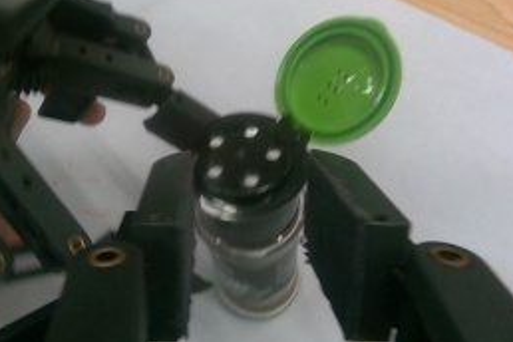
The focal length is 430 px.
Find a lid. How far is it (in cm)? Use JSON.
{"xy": [341, 72], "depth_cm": 13.3}
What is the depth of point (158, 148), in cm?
27.6
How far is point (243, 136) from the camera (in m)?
0.135
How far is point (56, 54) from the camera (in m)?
0.148
